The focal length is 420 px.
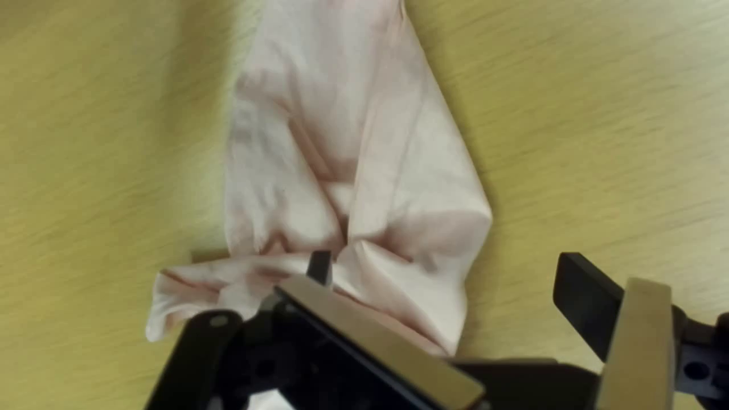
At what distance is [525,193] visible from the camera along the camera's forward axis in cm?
20.1

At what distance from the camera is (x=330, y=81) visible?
0.21m

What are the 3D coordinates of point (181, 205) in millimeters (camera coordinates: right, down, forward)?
(-113, -1, 256)

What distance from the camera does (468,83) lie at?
0.20 meters

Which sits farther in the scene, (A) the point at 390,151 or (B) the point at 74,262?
(B) the point at 74,262

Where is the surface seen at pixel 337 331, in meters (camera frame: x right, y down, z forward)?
(-0.007, 0.028, 0.095)

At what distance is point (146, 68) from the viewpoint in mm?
237

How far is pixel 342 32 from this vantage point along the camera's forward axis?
0.20 m

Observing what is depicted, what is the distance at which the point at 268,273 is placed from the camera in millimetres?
223

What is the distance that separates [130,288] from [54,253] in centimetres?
6.4

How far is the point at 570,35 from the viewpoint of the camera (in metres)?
0.18

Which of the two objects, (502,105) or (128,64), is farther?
(128,64)

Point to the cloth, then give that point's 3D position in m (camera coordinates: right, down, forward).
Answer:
[393,171], at (0.013, -0.018, 0.202)

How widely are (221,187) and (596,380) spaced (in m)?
0.21

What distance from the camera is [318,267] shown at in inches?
5.50

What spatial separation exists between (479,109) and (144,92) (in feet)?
0.62

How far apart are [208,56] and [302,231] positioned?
108 mm

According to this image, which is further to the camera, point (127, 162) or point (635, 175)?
point (127, 162)
